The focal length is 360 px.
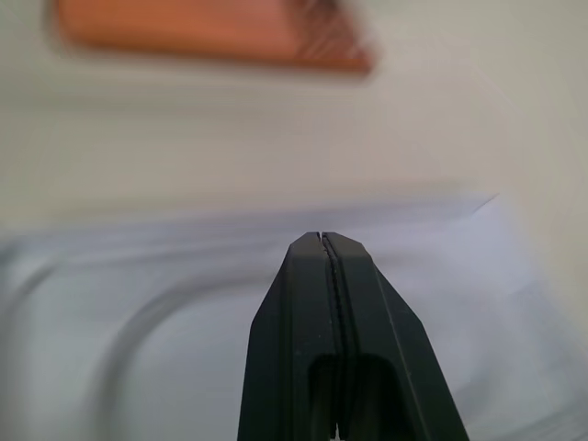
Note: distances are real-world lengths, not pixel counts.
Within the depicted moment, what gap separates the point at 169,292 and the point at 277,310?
53 mm

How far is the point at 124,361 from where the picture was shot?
9.8 cm

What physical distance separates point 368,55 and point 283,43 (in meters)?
0.048

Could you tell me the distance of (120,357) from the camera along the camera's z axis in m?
0.098

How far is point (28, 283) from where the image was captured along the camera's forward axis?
100mm

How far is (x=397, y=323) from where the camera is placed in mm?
64

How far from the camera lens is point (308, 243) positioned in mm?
85

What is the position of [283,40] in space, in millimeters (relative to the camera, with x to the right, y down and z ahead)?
(-3, -87, 174)

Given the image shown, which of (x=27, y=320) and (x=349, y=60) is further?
(x=349, y=60)

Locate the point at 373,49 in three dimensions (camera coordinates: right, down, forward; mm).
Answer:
(45, -92, 194)

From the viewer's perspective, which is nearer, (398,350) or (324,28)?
(398,350)

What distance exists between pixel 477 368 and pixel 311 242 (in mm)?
84

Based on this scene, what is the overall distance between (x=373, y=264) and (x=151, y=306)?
67mm

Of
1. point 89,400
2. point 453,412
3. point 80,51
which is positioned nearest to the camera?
point 453,412

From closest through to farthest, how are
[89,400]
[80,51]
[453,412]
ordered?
1. [453,412]
2. [89,400]
3. [80,51]

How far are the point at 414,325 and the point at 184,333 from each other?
67 mm

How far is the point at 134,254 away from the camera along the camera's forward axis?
0.362 ft

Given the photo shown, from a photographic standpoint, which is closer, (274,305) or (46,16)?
(274,305)

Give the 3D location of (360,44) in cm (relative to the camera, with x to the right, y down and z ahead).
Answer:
(3.8, -9.4, 19.3)

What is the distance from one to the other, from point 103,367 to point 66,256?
1.32 inches

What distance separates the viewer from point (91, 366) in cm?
9.6

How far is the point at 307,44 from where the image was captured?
178mm

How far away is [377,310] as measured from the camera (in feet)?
0.216
